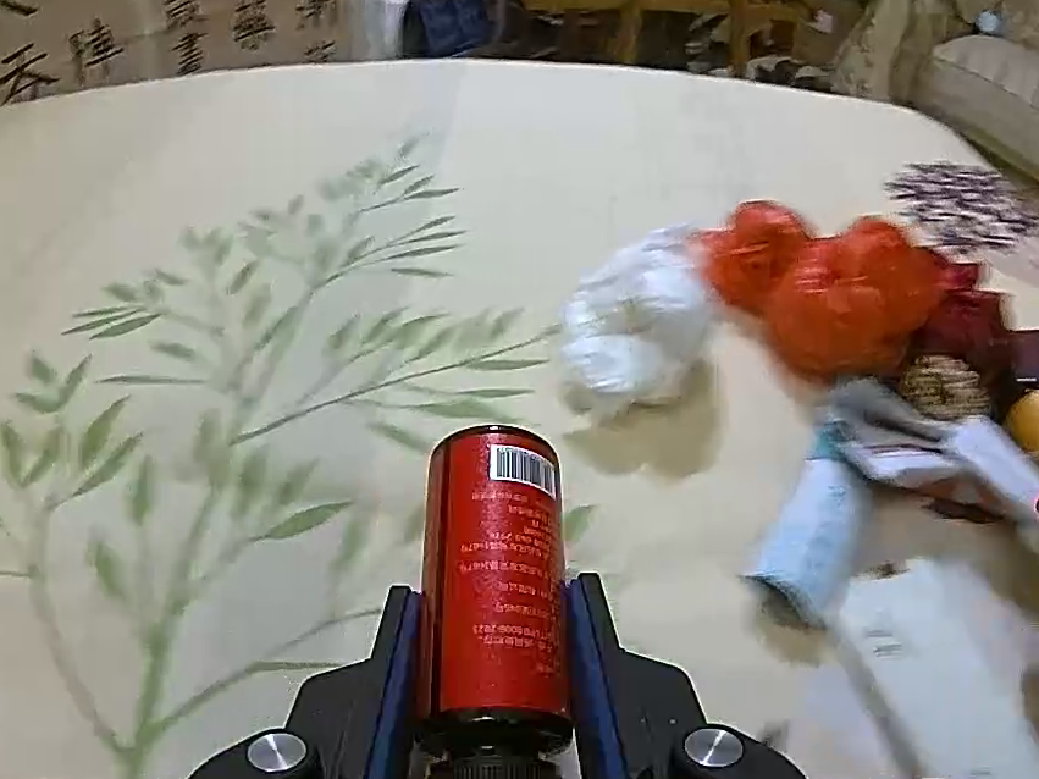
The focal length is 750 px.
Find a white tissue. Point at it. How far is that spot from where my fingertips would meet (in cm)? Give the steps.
Where the fingertips would meet: at (490, 618), depth ≈ 13.1 cm
White tissue: at (641, 311), depth ≈ 19.0 cm
Forward = object depth - fingertip depth = 19.0 - 13.1 = 5.9 cm
Right of the fingertips ≈ 3.9 cm
Down from the fingertips ≈ -6.4 cm
Total distance = sqrt(forward^2 + right^2 + down^2) = sqrt(5.9^2 + 3.9^2 + (-6.4)^2) = 9.5 cm
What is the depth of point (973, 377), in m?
0.194
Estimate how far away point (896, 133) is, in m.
0.366
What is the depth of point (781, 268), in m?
0.223
